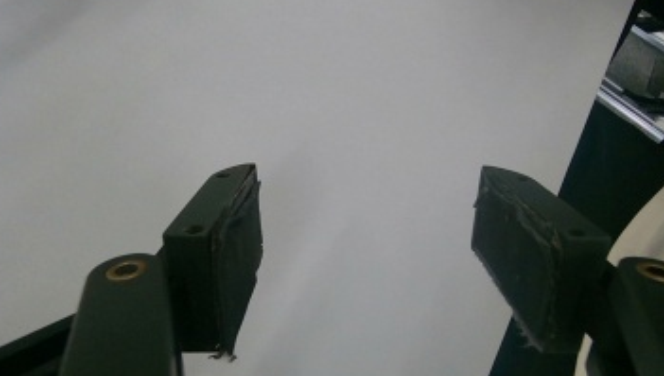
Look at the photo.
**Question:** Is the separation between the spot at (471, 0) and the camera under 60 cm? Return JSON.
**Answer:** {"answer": true}

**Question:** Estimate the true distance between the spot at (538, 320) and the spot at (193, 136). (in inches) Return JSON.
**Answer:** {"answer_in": 6.8}

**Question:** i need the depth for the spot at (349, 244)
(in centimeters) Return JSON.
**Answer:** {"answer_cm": 20.0}

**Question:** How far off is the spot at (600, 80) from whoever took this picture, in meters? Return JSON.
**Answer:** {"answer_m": 0.290}

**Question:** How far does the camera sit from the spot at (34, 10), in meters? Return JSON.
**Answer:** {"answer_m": 0.212}

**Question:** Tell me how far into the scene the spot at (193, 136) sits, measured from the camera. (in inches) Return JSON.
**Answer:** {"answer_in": 8.0}

